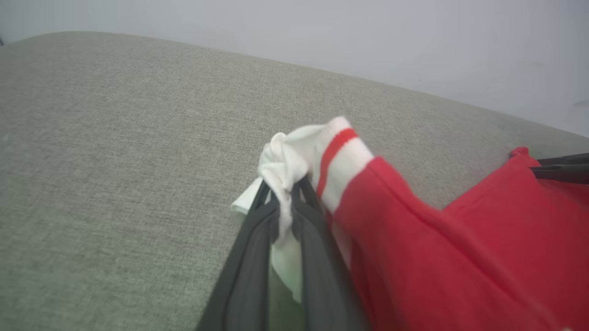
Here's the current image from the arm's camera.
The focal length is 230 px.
The distance between the lens and the point at 135,167 is 147 millimetres.
Relative to the point at 71,248, the point at 401,168 is further back by 87 millimetres.
Measured from the camera, the pale wall seen at 322,32 is 467 millimetres away.
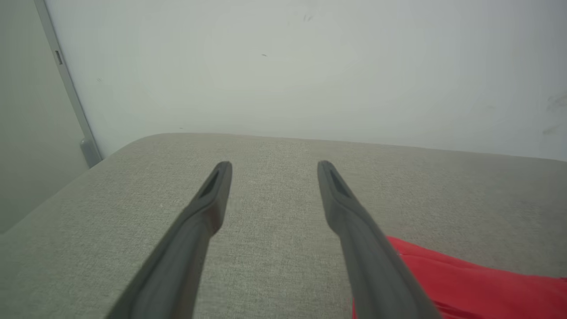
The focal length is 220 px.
The distance between the lens and the point at 57,24 is 604 millimetres.
Relative to the garment seen at 465,284, the vertical grey strip seen at 67,84 is further back by 479 millimetres.
Measured from the camera, the point at 199,199 is 81 millimetres away.
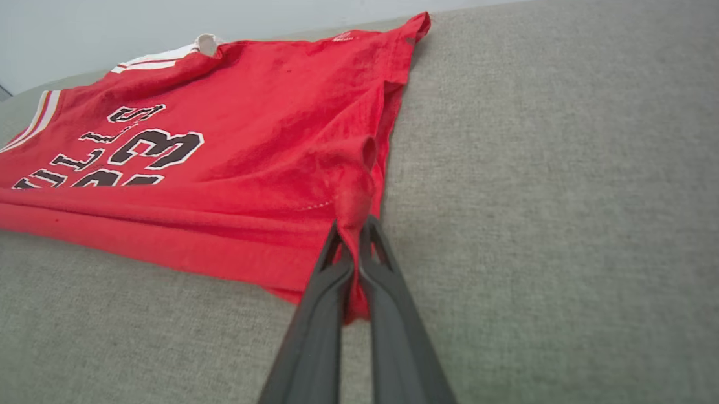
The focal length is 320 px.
The distance between the lens and the garment seen at 233,138 is 219 millimetres.
Relative to the point at 184,315, the point at 417,143 is further back by 37 millimetres.
Measured from the camera, the point at 246,112 is 246 millimetres away.
